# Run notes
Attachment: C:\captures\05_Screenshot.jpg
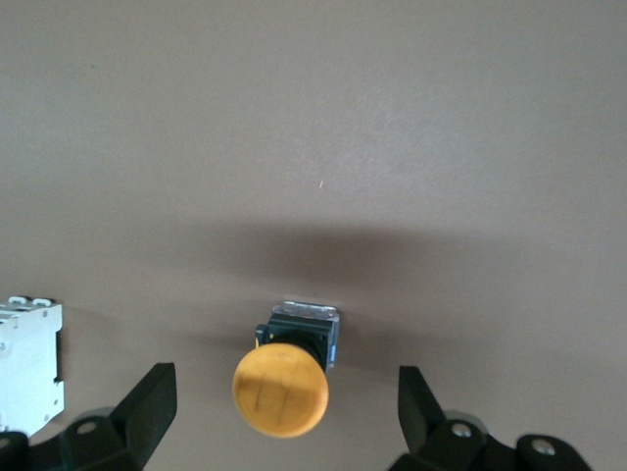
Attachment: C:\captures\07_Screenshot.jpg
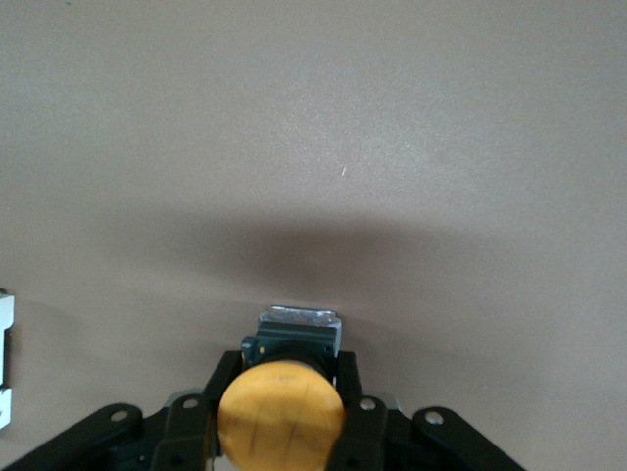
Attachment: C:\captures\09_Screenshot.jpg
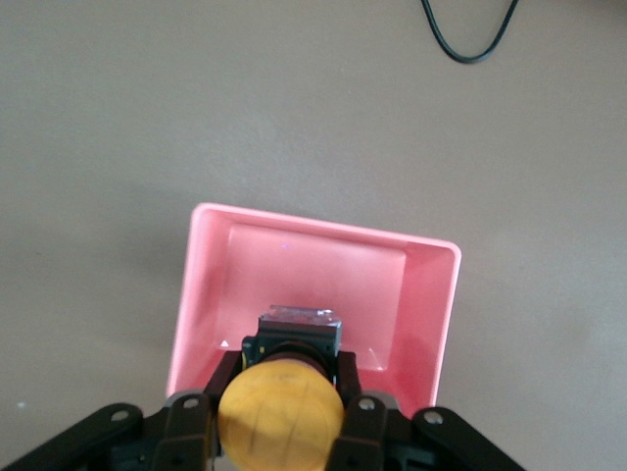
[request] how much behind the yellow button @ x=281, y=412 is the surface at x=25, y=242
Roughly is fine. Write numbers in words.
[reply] fifteen centimetres
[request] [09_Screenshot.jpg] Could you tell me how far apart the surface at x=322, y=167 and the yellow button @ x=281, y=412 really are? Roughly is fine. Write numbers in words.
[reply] nineteen centimetres
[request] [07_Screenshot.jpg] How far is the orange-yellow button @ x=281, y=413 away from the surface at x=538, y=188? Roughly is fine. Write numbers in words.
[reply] fifteen centimetres
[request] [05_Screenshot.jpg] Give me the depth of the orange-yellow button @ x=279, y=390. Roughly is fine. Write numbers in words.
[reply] fourteen centimetres
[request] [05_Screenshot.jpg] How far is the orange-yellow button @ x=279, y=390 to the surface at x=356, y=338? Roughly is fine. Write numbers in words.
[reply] nine centimetres
